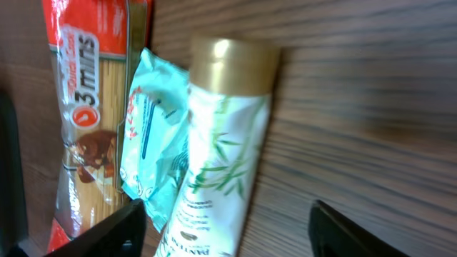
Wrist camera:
What lateral and vertical jog brings the TCP onto the line toward the gold cap seen at <233, 65>? (Unit: centimetres)
Answer: Right 0 centimetres, up 5 centimetres.
What's the z-distance of the gold cap seen at <233, 65> from the camera? (Unit: centimetres)
Answer: 11 centimetres.
